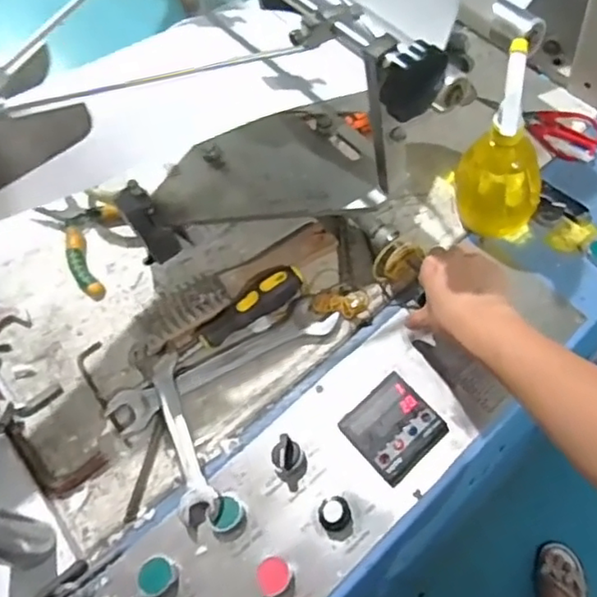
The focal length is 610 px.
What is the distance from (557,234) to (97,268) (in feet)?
1.644

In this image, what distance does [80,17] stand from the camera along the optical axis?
7.529ft

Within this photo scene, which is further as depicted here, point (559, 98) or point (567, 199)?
point (559, 98)

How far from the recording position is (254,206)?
621mm

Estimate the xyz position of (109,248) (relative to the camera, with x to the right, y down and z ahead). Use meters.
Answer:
(-0.198, -0.059, 0.714)

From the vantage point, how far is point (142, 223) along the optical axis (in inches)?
24.80

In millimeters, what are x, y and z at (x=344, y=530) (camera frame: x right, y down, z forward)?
(43, 191, 530)

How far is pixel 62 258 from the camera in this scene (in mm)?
708

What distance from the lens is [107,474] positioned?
59.1 cm

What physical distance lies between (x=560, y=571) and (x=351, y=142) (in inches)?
37.02

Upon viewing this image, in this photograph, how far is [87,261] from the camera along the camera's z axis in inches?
27.69

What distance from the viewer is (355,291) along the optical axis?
24.88 inches

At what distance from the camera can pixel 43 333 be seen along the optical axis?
26.45 inches

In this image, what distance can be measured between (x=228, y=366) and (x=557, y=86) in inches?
21.46

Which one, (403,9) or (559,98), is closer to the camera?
(403,9)

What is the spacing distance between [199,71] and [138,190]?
0.129 m

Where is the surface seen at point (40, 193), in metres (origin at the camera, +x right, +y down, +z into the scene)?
(-0.196, -0.086, 0.519)

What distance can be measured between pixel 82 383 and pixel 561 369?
450mm

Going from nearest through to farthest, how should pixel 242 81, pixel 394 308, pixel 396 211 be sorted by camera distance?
pixel 242 81 → pixel 394 308 → pixel 396 211

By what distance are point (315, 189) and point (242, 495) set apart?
29.3cm

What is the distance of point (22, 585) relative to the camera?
545 mm

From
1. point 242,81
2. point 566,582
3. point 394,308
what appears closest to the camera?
point 242,81
